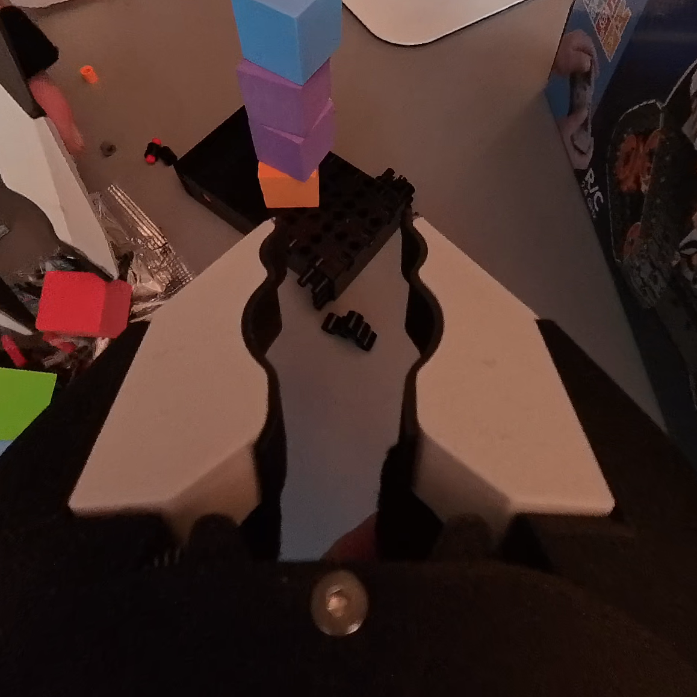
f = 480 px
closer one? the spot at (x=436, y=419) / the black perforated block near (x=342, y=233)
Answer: The spot at (x=436, y=419) is nearer.
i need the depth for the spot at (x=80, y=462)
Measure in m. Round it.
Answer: Close to 0.07 m.
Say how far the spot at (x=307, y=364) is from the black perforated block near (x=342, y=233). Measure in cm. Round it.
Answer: I get 6 cm.
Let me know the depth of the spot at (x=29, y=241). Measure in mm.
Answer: Around 245 mm.
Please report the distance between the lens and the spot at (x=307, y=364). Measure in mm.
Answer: Somewhere near 226 mm.
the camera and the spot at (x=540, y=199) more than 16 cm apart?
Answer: yep
